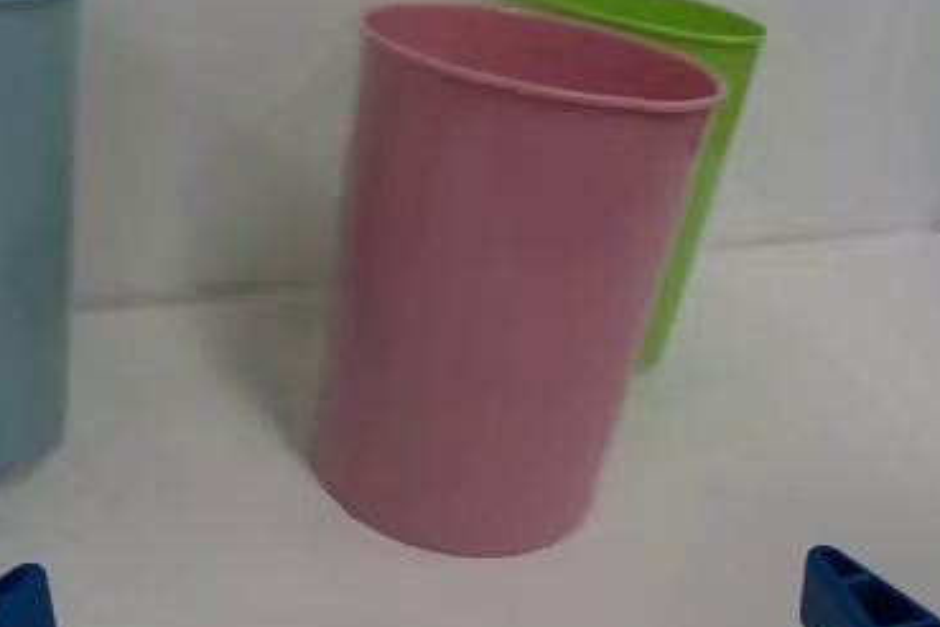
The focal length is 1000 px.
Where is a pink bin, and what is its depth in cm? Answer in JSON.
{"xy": [508, 281], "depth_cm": 39.7}
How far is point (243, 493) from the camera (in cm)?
47.6
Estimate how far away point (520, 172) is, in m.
0.374
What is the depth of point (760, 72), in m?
0.795
